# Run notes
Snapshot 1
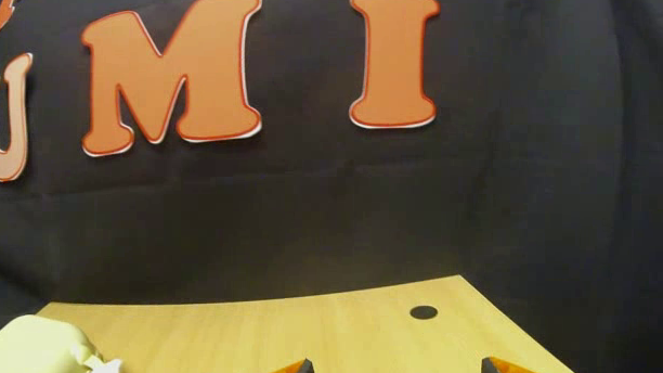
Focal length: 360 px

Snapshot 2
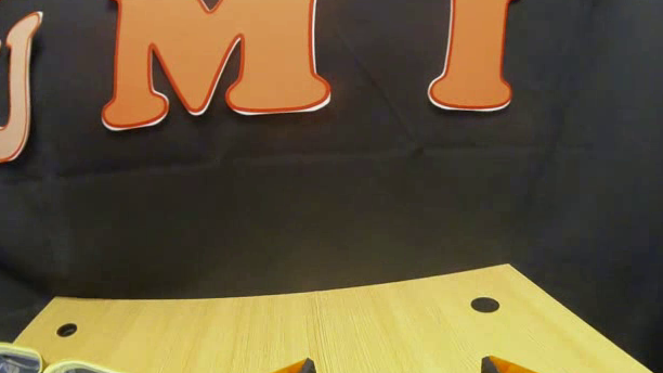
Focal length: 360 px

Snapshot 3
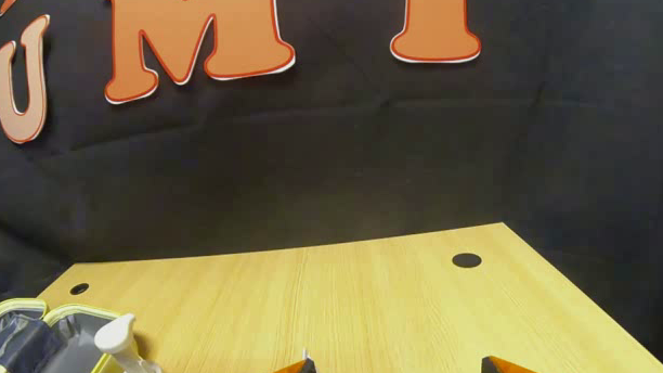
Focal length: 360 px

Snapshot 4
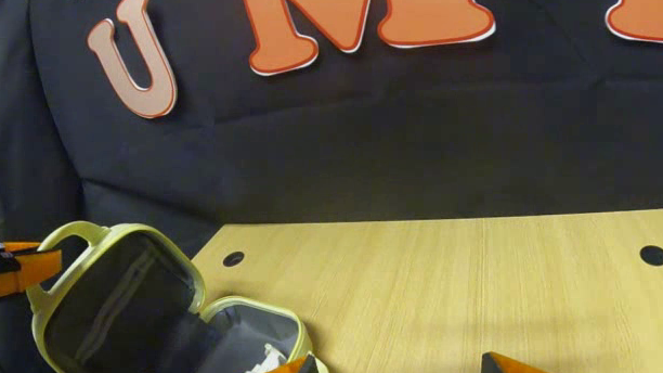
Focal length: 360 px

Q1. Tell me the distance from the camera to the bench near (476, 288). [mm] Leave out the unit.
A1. 493

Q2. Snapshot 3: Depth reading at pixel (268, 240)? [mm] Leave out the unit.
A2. 718

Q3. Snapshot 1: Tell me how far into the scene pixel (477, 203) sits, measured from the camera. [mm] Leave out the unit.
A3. 712

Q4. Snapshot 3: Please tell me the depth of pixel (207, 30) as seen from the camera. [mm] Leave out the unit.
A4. 516

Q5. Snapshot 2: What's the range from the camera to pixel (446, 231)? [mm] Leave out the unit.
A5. 649

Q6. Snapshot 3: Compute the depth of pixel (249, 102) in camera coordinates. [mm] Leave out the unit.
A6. 584

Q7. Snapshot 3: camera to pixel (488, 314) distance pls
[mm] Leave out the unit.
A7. 427

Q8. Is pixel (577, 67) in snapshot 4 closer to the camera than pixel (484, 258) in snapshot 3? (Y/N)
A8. Y

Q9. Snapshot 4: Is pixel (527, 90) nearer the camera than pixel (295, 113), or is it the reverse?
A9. pixel (527, 90)

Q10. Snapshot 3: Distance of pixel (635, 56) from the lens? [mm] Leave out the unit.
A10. 450

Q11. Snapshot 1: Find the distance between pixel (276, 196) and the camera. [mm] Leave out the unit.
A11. 654

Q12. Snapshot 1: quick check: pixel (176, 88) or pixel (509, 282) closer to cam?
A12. pixel (176, 88)

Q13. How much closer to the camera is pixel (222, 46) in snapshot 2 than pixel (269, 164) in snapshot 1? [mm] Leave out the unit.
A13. 167

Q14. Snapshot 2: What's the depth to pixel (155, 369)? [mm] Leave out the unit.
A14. 441

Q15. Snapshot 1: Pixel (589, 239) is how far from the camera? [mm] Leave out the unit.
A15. 603

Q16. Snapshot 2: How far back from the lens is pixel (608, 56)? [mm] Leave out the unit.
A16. 518

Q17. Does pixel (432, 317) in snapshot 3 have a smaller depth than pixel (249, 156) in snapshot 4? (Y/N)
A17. Y

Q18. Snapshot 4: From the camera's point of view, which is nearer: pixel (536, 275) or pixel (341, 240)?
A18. pixel (536, 275)

